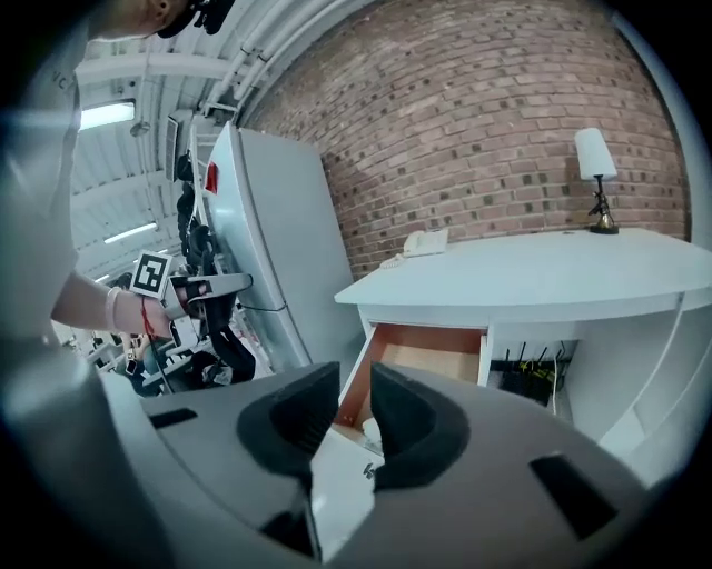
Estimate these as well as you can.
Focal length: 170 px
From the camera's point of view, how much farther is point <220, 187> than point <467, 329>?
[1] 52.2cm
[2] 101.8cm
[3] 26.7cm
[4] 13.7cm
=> 3
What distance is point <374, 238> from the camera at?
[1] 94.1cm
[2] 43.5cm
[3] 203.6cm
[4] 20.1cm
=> 1
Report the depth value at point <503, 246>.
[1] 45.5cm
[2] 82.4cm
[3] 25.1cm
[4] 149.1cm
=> 1
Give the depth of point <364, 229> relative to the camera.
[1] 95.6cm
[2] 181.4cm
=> 1
